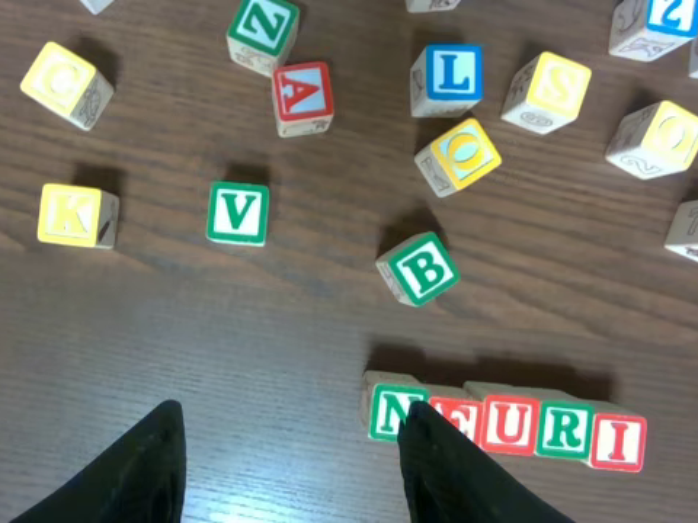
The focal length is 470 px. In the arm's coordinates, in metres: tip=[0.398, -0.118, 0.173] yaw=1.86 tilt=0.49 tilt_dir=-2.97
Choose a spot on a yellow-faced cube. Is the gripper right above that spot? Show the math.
Yellow-faced cube: pixel (77, 220)
Spot straight below the gripper: (268, 331)
Offset right in the picture ~ -0.098 m
Offset up in the picture ~ 0.059 m
Picture right, in the arm's axes = (cos(yaw), sin(yaw)) = (cos(1.86), sin(1.86)) = (-0.285, 0.958)
Picture up, in the arm's axes = (-sin(yaw), cos(yaw)) = (-0.958, -0.285)
Move = offset right * picture right + offset up * picture up = -0.098 * (-0.285, 0.958) + 0.059 * (-0.958, -0.285) = (-0.029, -0.111) m
Goal = tip + move = (0.398, -0.118) + (-0.029, -0.111) = (0.369, -0.229) m
Distance to move = sqrt((-0.029)**2 + (-0.111)**2) = 0.115 m
Lined up (within 0.02 m)? 0.115 >= 0.02, so no
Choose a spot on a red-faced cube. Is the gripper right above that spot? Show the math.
Red-faced cube: pixel (304, 108)
Spot straight below the gripper: (268, 331)
Offset right in the picture ~ 0.018 m
Offset up in the picture ~ 0.119 m
Picture right, in the arm's axes = (cos(yaw), sin(yaw)) = (cos(1.86), sin(1.86)) = (-0.285, 0.958)
Picture up, in the arm's axes = (-sin(yaw), cos(yaw)) = (-0.958, -0.285)
Move = offset right * picture right + offset up * picture up = 0.018 * (-0.285, 0.958) + 0.119 * (-0.958, -0.285) = (-0.119, -0.017) m
Goal = tip + move = (0.398, -0.118) + (-0.119, -0.017) = (0.279, -0.135) m
Distance to move = sqrt((-0.119)**2 + (-0.017)**2) = 0.120 m
Lined up (within 0.02 m)? 0.120 >= 0.02, so no
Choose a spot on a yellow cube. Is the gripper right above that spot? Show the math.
Yellow cube: pixel (659, 137)
Spot straight below the gripper: (268, 331)
Offset right in the picture ~ 0.211 m
Offset up in the picture ~ 0.108 m
Picture right, in the arm's axes = (cos(yaw), sin(yaw)) = (cos(1.86), sin(1.86)) = (-0.285, 0.958)
Picture up, in the arm's axes = (-sin(yaw), cos(yaw)) = (-0.958, -0.285)
Move = offset right * picture right + offset up * picture up = 0.211 * (-0.285, 0.958) + 0.108 * (-0.958, -0.285) = (-0.164, 0.171) m
Goal = tip + move = (0.398, -0.118) + (-0.164, 0.171) = (0.234, 0.053) m
Distance to move = sqrt((-0.164)**2 + 0.171**2) = 0.237 m
Lined up (within 0.02 m)? 0.237 >= 0.02, so no
